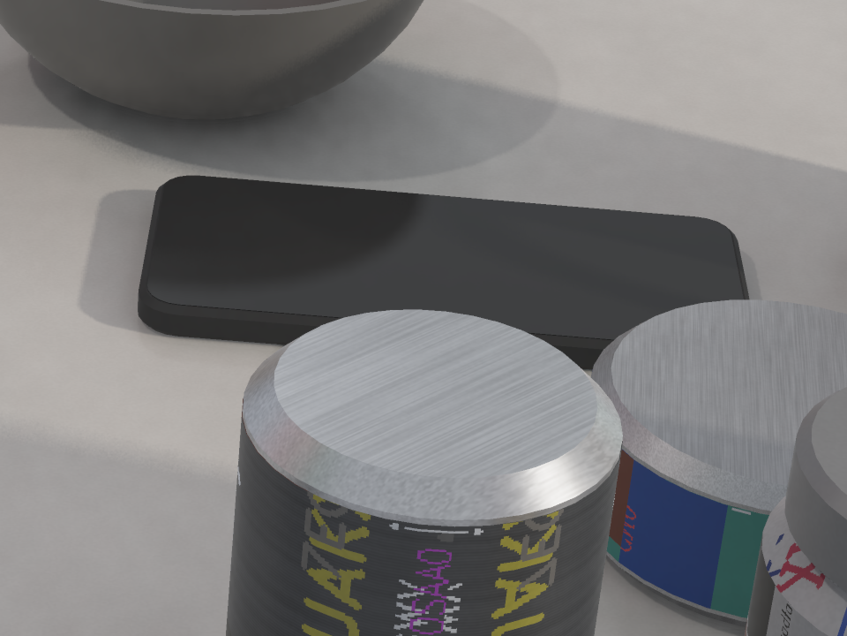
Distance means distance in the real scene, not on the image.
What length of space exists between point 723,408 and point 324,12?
18.4 cm

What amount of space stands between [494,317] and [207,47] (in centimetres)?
10.9

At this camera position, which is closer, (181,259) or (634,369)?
(634,369)

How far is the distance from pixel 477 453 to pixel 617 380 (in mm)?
221

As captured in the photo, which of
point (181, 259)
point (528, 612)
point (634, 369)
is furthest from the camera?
point (181, 259)

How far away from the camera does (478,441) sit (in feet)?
1.291

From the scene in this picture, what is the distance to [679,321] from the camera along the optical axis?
0.634m

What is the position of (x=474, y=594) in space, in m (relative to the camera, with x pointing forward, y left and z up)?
(0.390, -0.007, -0.037)

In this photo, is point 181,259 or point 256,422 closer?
point 256,422

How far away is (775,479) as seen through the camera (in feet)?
1.906

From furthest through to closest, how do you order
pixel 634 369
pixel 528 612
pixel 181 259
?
pixel 181 259 → pixel 634 369 → pixel 528 612

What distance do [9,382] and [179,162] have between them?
121 mm

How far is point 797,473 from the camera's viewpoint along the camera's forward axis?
435 millimetres

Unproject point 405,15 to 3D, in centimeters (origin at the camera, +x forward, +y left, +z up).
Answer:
(76.3, 0.5, 7.9)

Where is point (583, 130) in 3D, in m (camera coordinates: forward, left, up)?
(0.796, -0.044, 0.051)

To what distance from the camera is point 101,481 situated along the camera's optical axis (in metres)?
0.622

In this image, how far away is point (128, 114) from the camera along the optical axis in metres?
0.779

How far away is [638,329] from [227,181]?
0.474ft

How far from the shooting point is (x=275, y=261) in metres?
0.697

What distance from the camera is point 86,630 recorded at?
57.5 centimetres

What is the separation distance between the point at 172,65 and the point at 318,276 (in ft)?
0.262

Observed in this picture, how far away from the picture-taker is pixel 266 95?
2.478 ft
